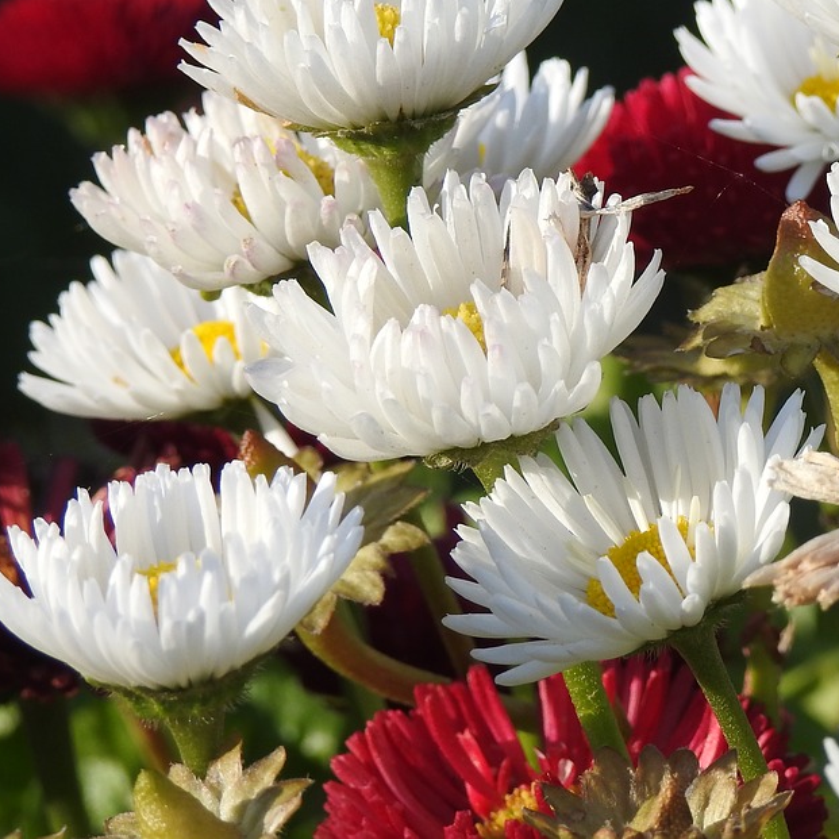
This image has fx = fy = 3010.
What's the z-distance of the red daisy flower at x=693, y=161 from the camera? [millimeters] 349
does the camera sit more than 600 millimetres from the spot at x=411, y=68 nope
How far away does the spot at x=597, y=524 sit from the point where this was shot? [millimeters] 268
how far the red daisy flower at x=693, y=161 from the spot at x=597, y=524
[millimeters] 88
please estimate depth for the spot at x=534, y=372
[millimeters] 260
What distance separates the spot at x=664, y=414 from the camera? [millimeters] 270
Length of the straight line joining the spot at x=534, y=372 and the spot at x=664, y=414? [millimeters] 15
